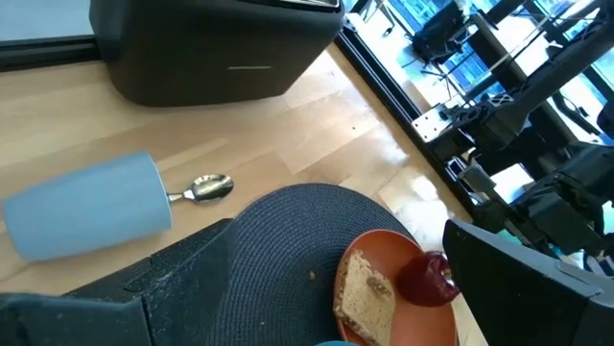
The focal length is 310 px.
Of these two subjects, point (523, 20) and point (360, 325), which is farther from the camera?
point (523, 20)

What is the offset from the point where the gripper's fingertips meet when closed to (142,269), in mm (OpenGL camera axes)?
(-47, -1, 42)

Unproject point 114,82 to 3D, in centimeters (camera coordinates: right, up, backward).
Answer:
(-21.5, 10.3, -33.8)

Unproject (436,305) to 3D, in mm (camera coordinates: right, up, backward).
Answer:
(163, -166, -398)

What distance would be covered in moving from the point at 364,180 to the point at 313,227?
14.4 cm

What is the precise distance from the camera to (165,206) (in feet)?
0.859

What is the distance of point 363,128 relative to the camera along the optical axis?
573 mm

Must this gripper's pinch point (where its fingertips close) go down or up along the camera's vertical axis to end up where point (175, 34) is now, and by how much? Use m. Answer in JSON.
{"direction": "up", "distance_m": 0.141}

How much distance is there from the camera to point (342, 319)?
33.5cm

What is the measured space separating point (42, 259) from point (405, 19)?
3629 mm

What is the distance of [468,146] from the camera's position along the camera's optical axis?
595 millimetres

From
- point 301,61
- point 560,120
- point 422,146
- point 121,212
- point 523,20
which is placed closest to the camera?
point 121,212

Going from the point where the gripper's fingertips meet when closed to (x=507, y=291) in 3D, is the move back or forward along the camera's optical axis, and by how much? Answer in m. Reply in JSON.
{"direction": "back", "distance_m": 0.033}

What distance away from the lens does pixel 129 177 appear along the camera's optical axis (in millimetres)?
250

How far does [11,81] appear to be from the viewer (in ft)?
0.998

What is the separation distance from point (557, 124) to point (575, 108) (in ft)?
0.312

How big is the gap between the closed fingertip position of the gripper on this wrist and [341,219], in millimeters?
337

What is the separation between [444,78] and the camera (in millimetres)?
3131

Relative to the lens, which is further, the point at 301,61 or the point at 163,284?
the point at 301,61

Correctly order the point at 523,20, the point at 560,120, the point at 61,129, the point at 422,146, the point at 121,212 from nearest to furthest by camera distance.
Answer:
the point at 121,212
the point at 61,129
the point at 422,146
the point at 560,120
the point at 523,20

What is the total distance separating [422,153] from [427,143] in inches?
0.86

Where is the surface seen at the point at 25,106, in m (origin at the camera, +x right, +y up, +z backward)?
(-0.278, 0.068, -0.300)

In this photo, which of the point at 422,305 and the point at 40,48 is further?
the point at 422,305

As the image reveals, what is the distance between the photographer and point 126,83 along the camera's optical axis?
1.059 feet

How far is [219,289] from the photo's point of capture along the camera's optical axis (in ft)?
0.303

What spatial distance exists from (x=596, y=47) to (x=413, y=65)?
2603mm

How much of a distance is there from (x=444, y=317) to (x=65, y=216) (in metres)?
0.451
